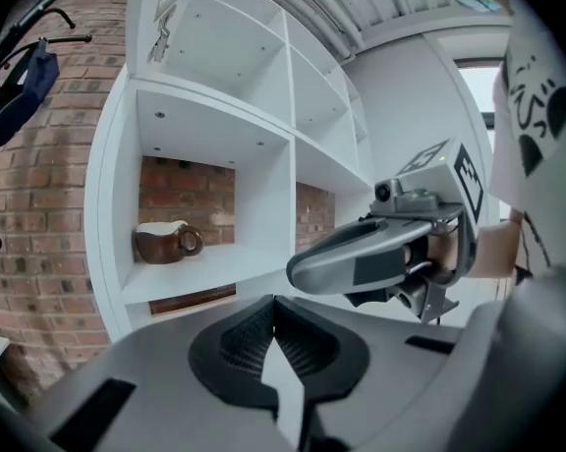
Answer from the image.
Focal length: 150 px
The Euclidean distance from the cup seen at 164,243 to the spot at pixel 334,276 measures 24.3 cm.
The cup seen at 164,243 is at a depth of 19.4 cm.
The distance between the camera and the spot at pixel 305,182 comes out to 65.1 cm.
